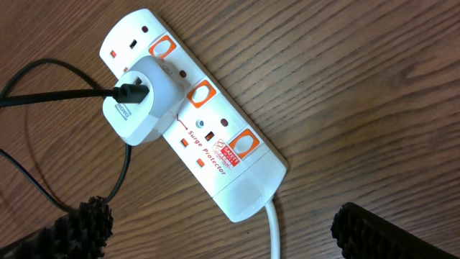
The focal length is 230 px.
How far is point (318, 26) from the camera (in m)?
0.183
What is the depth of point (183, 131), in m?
0.201
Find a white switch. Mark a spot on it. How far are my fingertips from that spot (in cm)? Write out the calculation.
Where the fingertips would meet: at (227, 214), depth ~ 9.5 cm
White switch: at (245, 142), depth ~ 18.7 cm
Forward = object depth - fingertip depth = 18.7 - 9.5 = 9.2 cm
Right of the fingertips ~ 1.4 cm
Down from the fingertips ~ -2.3 cm
Total distance = sqrt(forward**2 + right**2 + down**2) = sqrt(9.2**2 + 1.4**2 + (-2.3)**2) = 9.6 cm
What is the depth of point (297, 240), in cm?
20.5
